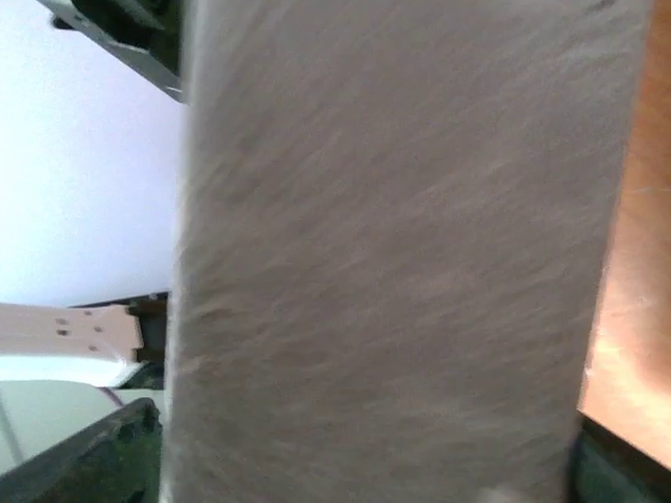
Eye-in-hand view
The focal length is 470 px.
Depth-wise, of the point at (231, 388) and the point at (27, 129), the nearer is the point at (231, 388).
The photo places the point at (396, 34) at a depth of 0.07 metres.
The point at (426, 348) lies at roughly 0.07 metres from the camera.
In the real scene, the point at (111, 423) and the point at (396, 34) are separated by 0.08 metres, point to point.
